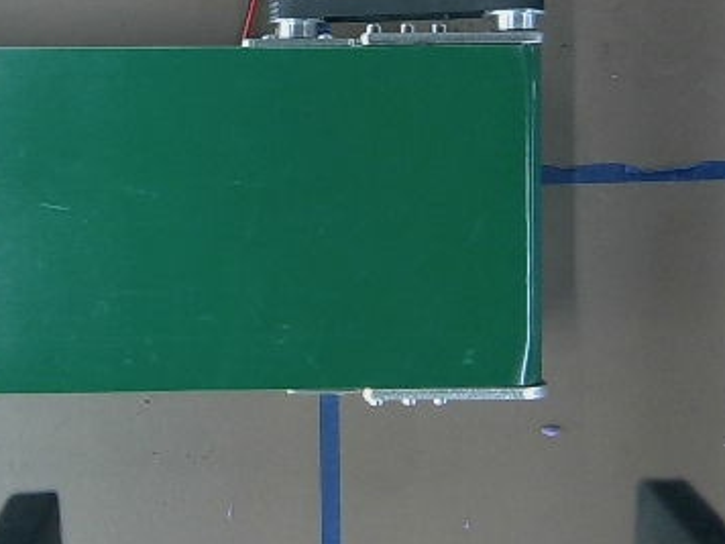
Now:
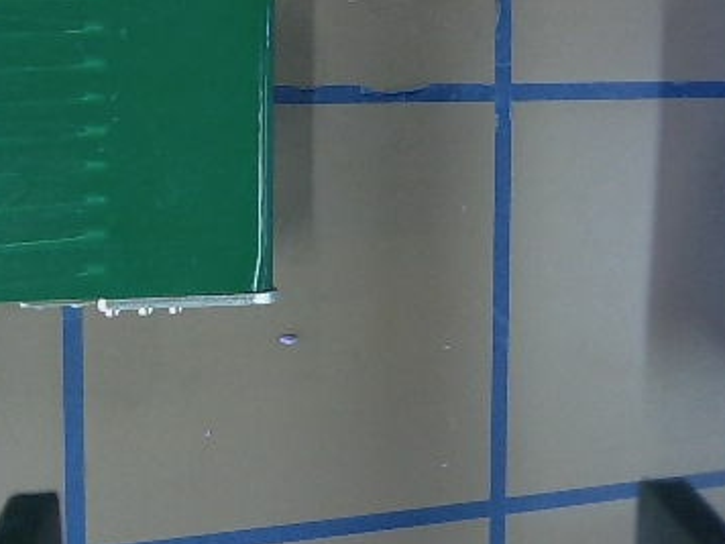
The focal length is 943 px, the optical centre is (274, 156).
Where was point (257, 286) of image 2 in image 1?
[525, 380]
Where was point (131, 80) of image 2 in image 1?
[395, 169]
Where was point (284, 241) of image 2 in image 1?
[547, 330]
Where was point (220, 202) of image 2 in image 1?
[487, 292]
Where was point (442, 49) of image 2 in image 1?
[716, 124]
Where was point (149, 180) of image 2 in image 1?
[414, 269]
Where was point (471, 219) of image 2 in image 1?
out of view
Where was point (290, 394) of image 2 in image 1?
[552, 489]
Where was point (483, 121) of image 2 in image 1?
out of view
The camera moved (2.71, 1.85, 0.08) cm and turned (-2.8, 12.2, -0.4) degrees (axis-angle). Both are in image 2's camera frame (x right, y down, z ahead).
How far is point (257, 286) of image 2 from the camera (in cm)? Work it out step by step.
Match in image 1: (525, 380)
Lens distortion: small
With the camera's turn undone = (525, 380) rotated by (2.8, -12.2, 0.4) degrees = (316, 326)
Parallax in x = 316 - 257 = 59 px
Pixels from centre = 316 - 274 = 42 px
Depth = (focal length × move right - pixels from centre × move ahead) / parallax = (943 × 2.71 - 42 × 0.08) / 59 = (2555.53 - 3.36) / 59 = 2552.17 / 59 = 43.3 cm
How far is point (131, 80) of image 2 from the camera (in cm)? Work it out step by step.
Match in image 1: (395, 169)
Lens distortion: small
With the camera's turn undone = (395, 169) rotated by (2.8, -12.2, 0.4) degrees = (193, 123)
Parallax in x = 193 - 131 = 62 px
Pixels from centre = 193 - 274 = -81 px
Depth = (focal length × move right - pixels from centre × move ahead) / parallax = (943 × 2.71 - (-81) × 0.08) / 62 = (2555.53 - (-6.48)) / 62 = 2562.01 / 62 = 41.3 cm
